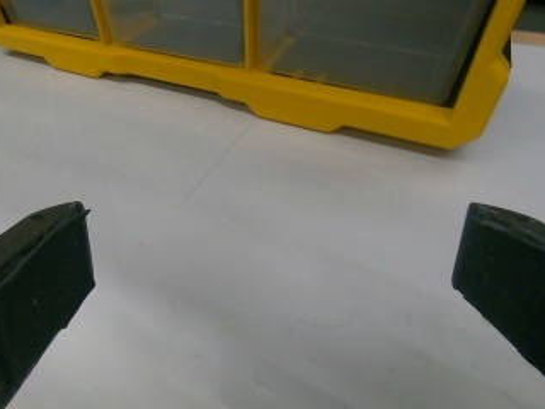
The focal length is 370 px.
Ranking pixel 217,38 and pixel 108,230 by distance from the camera, which comes out farther? pixel 217,38
Which one is less deep in the scene, pixel 275,370 or pixel 363,75? pixel 275,370
What's the length of the vector from pixel 435,353 to pixel 363,75 (centimetres)? 14.7 centimetres
Where along the depth axis is pixel 213,130, counting from the camera (centimetres)? 23.4 centimetres
Order pixel 149,48 and pixel 435,353 by distance to the camera: which is closest? pixel 435,353
